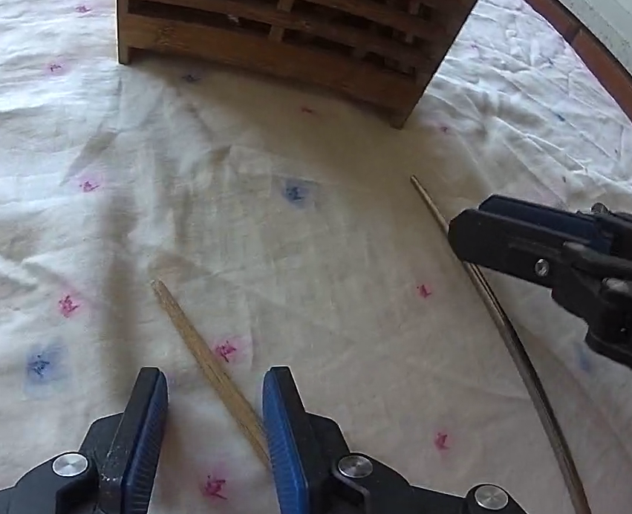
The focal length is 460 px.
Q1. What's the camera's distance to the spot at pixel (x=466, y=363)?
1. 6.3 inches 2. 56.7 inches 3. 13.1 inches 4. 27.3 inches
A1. 1

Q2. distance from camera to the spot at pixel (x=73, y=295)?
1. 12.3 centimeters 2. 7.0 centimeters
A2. 1

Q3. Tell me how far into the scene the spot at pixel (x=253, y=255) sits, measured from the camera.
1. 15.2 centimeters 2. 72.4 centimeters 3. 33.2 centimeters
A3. 1

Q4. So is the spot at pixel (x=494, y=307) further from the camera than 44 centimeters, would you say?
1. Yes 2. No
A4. 2

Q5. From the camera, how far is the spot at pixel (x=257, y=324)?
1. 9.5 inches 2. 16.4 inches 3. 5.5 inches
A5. 3

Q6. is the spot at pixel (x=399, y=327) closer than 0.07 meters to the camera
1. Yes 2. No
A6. 2

